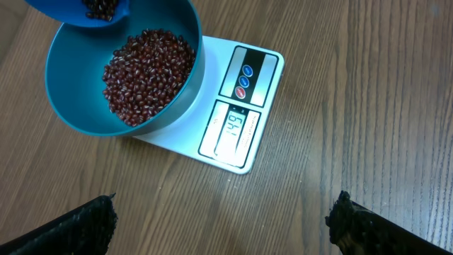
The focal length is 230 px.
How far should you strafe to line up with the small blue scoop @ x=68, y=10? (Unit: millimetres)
Roughly 166 mm to the left.
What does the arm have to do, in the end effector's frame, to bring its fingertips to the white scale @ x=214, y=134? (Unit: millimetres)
Move the gripper 14 mm to the left, 52 mm down and 165 mm forward.
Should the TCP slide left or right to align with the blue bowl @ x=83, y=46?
Hmm, left.
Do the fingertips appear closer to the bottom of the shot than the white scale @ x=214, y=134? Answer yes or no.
Yes.
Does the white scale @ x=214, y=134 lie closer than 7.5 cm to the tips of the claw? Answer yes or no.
No.
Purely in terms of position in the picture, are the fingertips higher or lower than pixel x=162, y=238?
In the picture, the fingertips appear higher than pixel x=162, y=238.
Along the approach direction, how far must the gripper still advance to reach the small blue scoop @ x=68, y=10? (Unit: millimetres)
The small blue scoop @ x=68, y=10 is 197 mm ahead.
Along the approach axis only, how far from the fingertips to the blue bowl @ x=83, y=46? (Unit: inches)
That'd be 8.1 in.
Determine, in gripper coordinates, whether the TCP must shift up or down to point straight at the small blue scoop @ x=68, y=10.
Go up.
